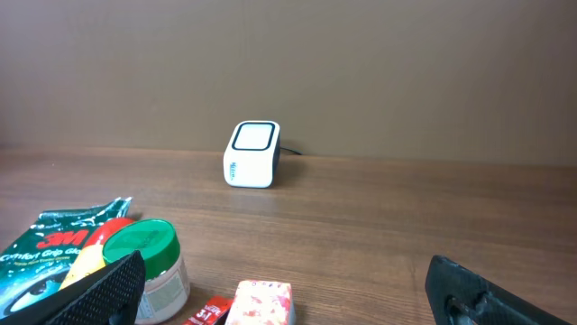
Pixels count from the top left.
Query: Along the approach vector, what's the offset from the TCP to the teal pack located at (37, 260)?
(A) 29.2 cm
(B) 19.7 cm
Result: (B) 19.7 cm
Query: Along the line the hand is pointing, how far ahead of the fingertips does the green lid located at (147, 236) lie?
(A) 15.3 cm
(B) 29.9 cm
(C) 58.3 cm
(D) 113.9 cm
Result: (A) 15.3 cm
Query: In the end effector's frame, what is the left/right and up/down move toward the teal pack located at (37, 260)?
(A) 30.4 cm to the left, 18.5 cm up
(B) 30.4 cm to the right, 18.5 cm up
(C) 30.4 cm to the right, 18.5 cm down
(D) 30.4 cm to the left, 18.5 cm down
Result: (D) 30.4 cm to the left, 18.5 cm down
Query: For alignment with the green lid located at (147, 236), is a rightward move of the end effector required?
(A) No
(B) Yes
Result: (A) No
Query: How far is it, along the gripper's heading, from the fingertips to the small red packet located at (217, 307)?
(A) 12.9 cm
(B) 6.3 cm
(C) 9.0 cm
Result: (A) 12.9 cm
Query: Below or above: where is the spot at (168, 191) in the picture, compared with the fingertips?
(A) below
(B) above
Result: (B) above
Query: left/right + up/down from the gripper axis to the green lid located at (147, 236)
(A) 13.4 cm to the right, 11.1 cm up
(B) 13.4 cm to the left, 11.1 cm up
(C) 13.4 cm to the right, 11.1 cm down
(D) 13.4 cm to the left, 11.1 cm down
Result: (D) 13.4 cm to the left, 11.1 cm down
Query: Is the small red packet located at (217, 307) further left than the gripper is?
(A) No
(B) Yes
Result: (B) Yes
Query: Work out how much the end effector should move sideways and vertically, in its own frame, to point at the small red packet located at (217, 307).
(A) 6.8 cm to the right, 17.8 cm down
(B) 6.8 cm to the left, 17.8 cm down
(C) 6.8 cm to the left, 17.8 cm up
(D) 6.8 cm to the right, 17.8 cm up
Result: (B) 6.8 cm to the left, 17.8 cm down
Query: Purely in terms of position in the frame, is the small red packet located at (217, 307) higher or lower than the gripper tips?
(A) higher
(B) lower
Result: (B) lower
